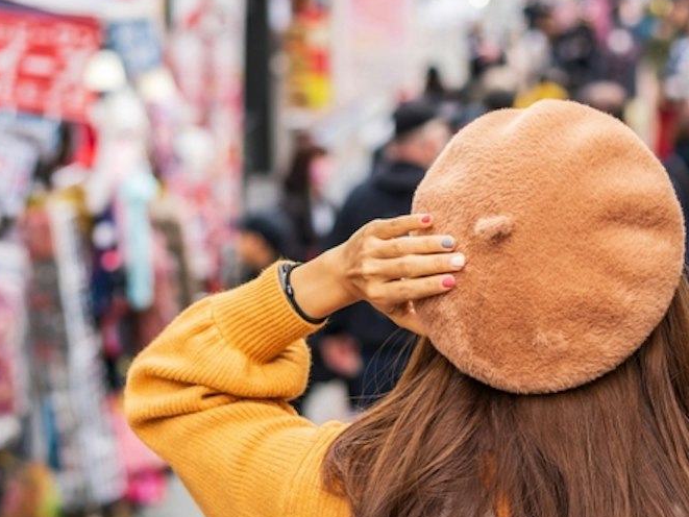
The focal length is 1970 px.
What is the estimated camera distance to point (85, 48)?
30.5ft

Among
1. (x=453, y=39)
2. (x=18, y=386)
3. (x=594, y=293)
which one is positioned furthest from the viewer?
(x=453, y=39)

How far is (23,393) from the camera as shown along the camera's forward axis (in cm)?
913

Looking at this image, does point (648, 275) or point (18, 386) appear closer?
point (648, 275)

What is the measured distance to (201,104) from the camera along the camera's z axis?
13693mm

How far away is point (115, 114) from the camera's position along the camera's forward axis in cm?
963

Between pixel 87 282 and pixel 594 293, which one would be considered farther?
pixel 87 282

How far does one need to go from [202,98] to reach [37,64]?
15.0 feet

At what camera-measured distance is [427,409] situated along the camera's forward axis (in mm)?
2213

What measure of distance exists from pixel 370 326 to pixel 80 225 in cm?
262

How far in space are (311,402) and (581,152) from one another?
30.9ft

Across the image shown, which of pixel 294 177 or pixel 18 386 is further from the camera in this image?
pixel 294 177

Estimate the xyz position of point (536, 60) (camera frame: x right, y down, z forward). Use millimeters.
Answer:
(3016, -3112, 30880)

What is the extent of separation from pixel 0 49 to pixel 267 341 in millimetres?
6895

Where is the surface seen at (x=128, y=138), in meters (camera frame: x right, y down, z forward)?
(-1.04, -0.58, 9.65)

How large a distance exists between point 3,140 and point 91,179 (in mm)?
541

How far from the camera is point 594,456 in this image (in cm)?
213

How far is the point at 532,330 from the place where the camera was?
2084mm

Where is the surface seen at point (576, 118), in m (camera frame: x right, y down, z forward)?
(0.25, -0.15, 2.14)

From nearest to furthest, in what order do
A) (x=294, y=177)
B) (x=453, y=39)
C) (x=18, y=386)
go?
(x=18, y=386) < (x=294, y=177) < (x=453, y=39)

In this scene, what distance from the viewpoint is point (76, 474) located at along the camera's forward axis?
9295 millimetres

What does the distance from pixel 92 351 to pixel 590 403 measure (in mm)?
7350

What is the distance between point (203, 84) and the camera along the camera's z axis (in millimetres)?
13698
